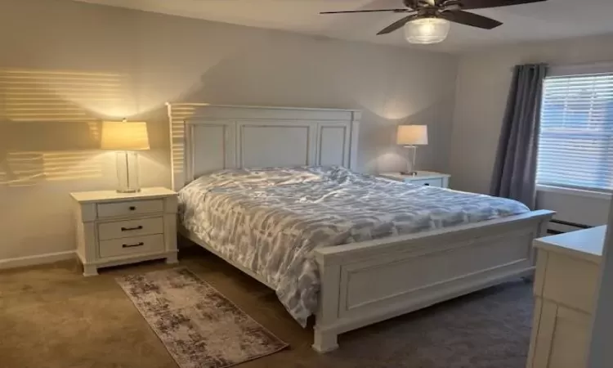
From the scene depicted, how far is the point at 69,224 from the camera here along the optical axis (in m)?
3.81

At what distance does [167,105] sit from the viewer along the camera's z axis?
4020 millimetres

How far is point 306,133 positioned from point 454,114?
232cm

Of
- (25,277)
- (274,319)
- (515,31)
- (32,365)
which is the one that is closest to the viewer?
(32,365)

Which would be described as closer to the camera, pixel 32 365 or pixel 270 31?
pixel 32 365

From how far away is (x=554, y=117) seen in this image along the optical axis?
485 cm

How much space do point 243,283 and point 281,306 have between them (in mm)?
508

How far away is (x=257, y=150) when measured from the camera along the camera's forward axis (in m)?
4.47

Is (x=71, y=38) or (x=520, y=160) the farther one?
(x=520, y=160)

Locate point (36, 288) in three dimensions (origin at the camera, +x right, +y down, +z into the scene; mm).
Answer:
(-1910, 737, 3221)

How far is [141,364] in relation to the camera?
7.50 feet

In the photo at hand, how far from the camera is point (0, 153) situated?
345 cm

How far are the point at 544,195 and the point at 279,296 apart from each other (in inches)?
146

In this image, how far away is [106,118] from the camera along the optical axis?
12.5ft

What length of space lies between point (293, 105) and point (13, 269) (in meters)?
2.87

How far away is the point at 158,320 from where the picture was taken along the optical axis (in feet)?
9.07

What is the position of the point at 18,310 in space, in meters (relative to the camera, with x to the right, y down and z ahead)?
(-1.81, 0.79, 2.86)

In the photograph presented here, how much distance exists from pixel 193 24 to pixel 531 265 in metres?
3.47

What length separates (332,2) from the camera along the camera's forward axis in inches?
133

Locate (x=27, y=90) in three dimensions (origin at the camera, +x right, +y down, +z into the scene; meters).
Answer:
(-2.14, -0.72, 3.49)

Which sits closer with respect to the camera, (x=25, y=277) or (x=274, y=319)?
(x=274, y=319)

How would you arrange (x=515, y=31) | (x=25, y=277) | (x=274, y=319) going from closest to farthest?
(x=274, y=319) → (x=25, y=277) → (x=515, y=31)

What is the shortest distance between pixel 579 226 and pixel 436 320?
8.94 ft
